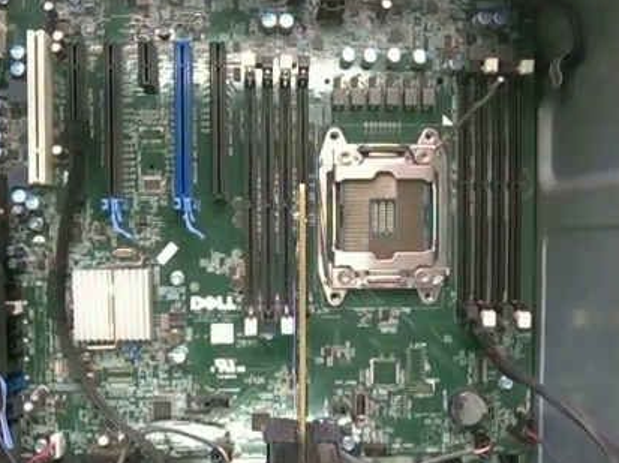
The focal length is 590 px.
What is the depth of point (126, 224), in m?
0.349
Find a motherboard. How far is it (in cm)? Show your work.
Pixel: (367, 221)
Edges: (11, 197), (534, 197)
Apparent span = 534 - 11 = 523 px
True span ~ 30.7 cm
Depth = focal length * true span / apparent span = 590 * 30.7 / 523 = 34.6 cm
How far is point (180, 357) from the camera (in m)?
0.349
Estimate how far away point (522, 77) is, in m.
0.346
